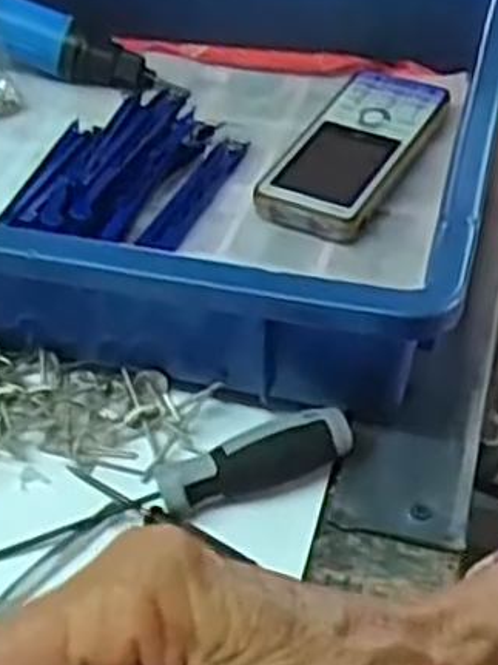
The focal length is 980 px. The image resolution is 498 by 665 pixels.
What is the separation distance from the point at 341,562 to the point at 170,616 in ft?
0.569

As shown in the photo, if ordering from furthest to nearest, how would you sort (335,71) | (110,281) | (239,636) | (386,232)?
(335,71), (386,232), (110,281), (239,636)

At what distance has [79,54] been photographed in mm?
587

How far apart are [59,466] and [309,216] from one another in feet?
0.577

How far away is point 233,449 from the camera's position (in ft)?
1.217

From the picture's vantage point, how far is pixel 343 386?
41.1 centimetres

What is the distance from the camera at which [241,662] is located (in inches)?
7.48

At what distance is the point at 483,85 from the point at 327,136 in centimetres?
9.7

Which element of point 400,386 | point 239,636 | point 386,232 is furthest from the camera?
point 386,232

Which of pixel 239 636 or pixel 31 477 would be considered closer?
pixel 239 636

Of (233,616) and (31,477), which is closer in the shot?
(233,616)

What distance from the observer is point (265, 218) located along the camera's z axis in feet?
1.619

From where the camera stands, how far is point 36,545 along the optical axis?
1.194 feet

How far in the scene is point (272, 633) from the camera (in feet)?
0.637

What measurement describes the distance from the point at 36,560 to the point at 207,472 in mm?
73

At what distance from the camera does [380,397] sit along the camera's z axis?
0.409 meters

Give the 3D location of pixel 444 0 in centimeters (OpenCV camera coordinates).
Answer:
(10.7, -18.0, 56.4)

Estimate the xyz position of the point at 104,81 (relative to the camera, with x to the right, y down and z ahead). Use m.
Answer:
(-0.086, -0.146, 0.592)

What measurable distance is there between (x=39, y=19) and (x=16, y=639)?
472mm

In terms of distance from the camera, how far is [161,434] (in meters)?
0.399

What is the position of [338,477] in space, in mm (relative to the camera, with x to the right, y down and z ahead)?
(35, 57, 383)

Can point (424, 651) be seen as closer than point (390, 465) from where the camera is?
Yes

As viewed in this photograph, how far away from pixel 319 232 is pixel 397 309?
0.475ft
